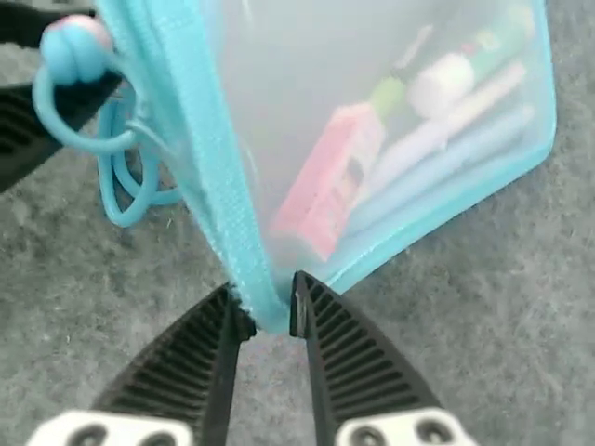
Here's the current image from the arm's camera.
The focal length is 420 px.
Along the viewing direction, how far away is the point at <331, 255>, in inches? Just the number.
6.9
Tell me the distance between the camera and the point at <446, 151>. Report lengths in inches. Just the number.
7.8
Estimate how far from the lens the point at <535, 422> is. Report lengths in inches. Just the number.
8.7
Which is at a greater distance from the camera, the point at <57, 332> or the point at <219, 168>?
point at <57, 332>
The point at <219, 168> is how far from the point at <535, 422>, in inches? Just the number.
8.8
